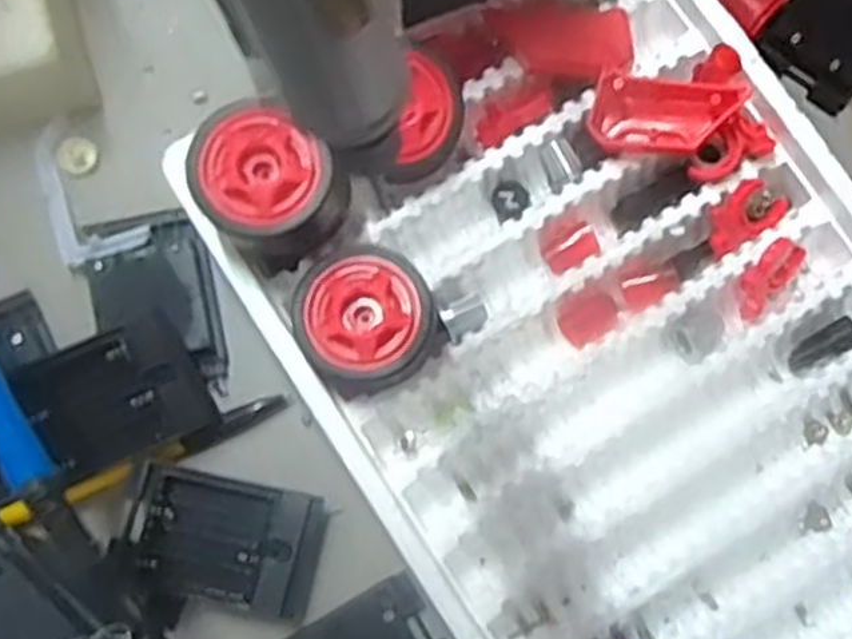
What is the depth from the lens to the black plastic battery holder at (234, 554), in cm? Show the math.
Edges: (115, 544), (324, 544)
Actual size parallel to the image plane ≈ 9.1 cm
Apparent size = 324 - 115 = 209 px
Focal length ≈ 870 px
Distance from the camera = focal length * actual size / apparent size = 870 * 9.1 / 209 = 37.9 cm
